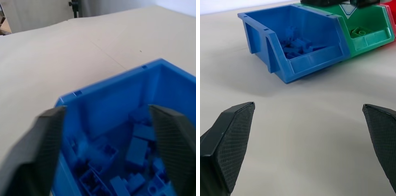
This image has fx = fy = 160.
[request] depth from camera for pixel x=122, y=119
(Unit: inches) Tell me briefly.
[reply] Roughly 9.1 in from the viewpoint.
[request] Give the depth of pixel x=118, y=65 relative to the camera. (Unit: inches) Tell me briefly.
[reply] Depth: 15.1 in.
[request] What distance separates the blue blocks seen at x=134, y=151 from pixel x=118, y=65? (Unit: inches) Tell me briefly.
[reply] About 9.5 in apart.
[request] Please report how much more distance separates the camera from the blue blocks seen at x=134, y=151 than from pixel x=183, y=140. (Unit: inches) Tell me briefly.
[reply] Just about 4.7 in.
[request] Hey, which is nearer the camera, pixel x=147, y=137 or pixel x=193, y=126? Tell me briefly.
[reply] Looks like pixel x=193, y=126.
[request] Range to pixel x=138, y=81? (Unit: inches) Tell me briefly.
[reply] Looks like 8.2 in.
